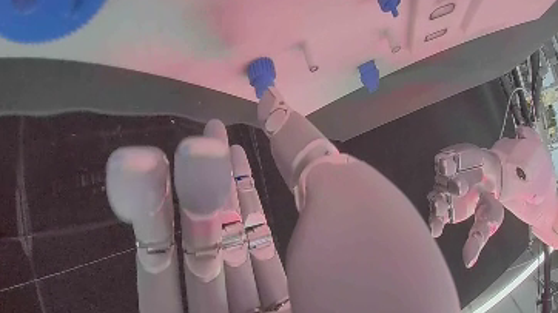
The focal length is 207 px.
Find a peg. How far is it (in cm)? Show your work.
Location: (261, 71)
Edges: (249, 82), (275, 71)
Apparent size = sqrt((275 - 249)**2 + (82 - 71)**2) = 28 px
True size ~ 2.0 cm
Distance = focal length * true size / apparent size = 207 * 2.0 / 28 = 14.8 cm
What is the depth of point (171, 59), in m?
0.106
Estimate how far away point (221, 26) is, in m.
0.101
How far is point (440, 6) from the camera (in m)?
0.115
